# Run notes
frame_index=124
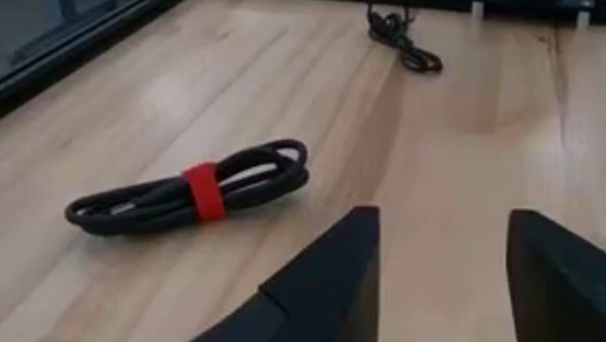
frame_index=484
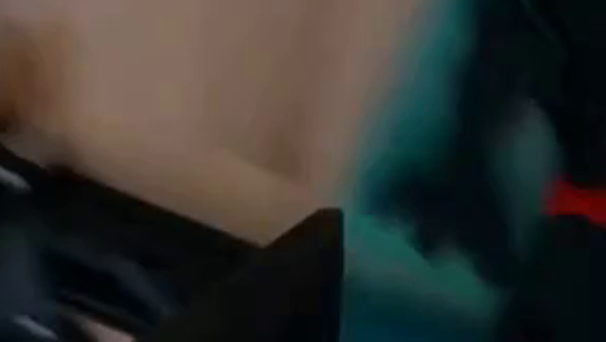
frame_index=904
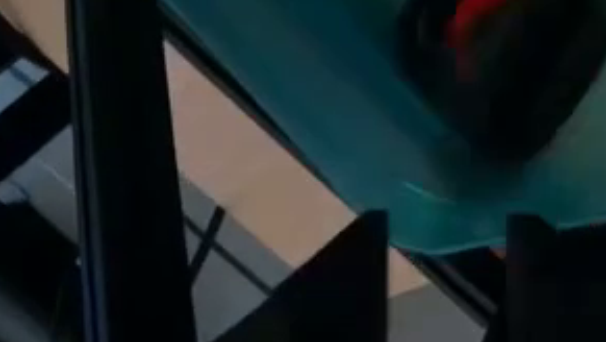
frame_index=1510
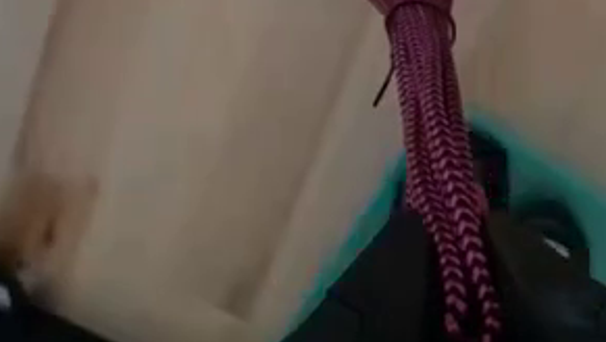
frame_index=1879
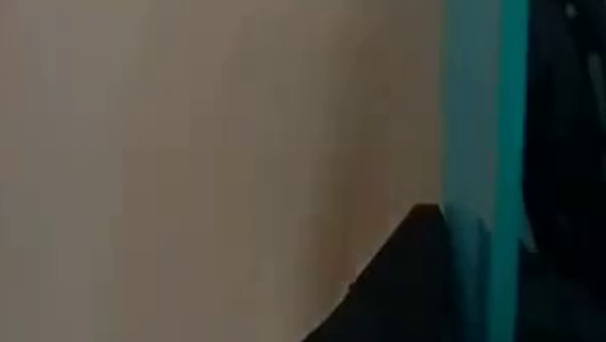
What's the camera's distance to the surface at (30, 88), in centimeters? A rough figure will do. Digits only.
13
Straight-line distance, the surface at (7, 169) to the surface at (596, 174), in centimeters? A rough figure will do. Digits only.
11
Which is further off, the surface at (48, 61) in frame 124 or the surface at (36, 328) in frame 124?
surface at (48, 61) in frame 124
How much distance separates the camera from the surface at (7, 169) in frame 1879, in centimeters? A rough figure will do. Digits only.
14
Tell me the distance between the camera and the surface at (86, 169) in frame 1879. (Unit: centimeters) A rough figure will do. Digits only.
14
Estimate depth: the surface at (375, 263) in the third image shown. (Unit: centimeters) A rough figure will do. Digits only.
9
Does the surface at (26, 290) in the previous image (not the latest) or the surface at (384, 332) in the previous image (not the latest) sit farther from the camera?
surface at (26, 290) in the previous image (not the latest)
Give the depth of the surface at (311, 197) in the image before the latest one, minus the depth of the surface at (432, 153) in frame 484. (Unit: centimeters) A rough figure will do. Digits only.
10
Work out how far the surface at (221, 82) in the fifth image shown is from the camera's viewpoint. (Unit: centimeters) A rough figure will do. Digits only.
13
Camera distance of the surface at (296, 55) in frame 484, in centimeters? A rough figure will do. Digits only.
23
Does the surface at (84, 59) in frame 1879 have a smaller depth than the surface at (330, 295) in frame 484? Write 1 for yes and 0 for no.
0
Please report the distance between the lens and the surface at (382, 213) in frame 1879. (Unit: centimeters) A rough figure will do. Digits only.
13
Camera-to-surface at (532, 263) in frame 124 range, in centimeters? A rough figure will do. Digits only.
9
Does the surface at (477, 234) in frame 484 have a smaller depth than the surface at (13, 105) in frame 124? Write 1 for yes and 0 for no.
1
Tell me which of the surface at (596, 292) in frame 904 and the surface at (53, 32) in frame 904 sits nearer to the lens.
surface at (596, 292) in frame 904
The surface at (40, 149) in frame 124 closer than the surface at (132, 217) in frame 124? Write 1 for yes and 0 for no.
0
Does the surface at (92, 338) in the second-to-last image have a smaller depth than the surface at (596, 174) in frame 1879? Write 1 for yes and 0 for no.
0
